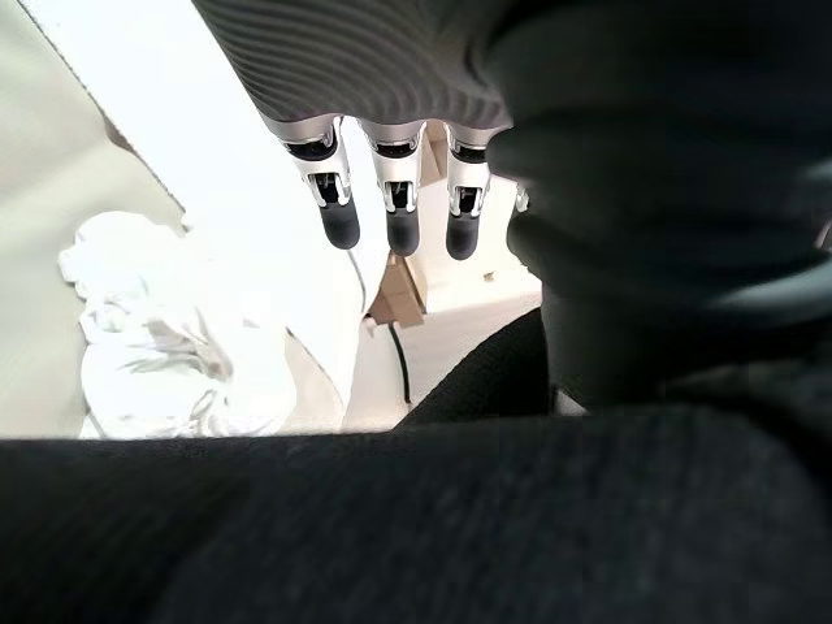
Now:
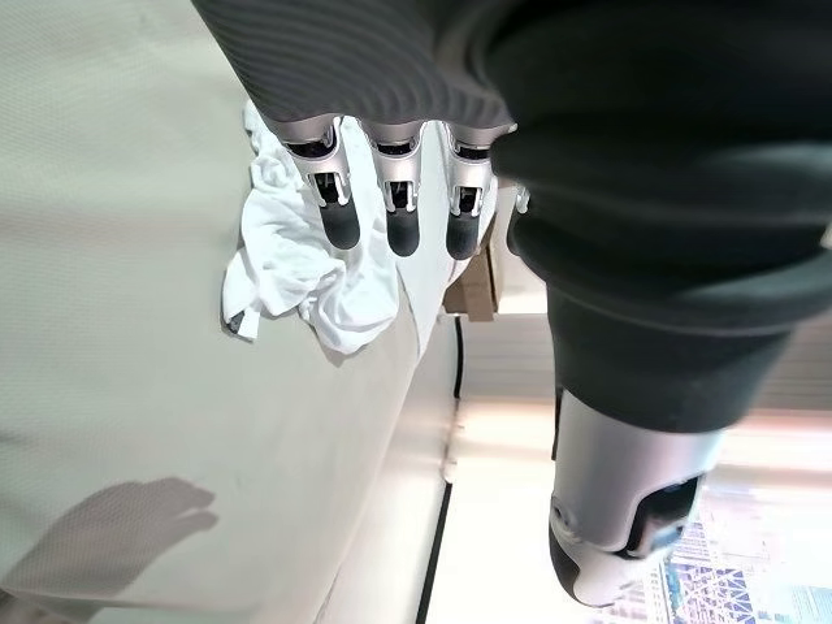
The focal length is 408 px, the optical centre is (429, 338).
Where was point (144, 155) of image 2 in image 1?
out of view
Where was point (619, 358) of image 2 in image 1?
on the gripper
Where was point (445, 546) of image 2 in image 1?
hidden
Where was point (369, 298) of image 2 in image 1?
[261, 394]
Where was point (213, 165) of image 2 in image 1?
[30, 341]
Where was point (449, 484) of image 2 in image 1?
hidden
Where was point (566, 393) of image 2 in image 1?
on the gripper
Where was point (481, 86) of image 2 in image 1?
on the gripper
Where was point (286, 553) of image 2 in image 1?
out of view
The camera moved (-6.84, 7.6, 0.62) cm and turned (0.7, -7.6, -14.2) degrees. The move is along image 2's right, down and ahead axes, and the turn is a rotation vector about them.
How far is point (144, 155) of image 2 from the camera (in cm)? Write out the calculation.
Same point in image 1: out of view, so can't triangulate
Estimated depth: about 27.0 cm
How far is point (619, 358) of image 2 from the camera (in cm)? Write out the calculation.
Same point in image 1: it moves with the camera, so can't triangulate
Estimated depth: about 6.2 cm
